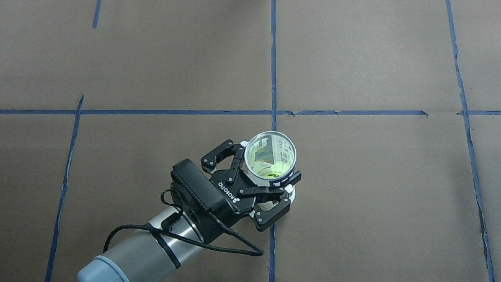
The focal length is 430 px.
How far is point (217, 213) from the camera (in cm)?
52.8
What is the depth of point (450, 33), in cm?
97.3
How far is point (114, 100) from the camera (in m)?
0.90
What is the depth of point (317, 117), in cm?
89.3
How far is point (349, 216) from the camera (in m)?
0.82
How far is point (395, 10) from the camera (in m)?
0.99
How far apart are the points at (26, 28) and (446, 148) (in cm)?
94.8
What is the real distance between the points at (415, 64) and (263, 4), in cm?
36.7
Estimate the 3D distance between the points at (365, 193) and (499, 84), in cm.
38.9
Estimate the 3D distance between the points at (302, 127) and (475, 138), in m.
0.35
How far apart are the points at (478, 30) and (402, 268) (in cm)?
56.7
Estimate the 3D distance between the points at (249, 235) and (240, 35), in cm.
45.0
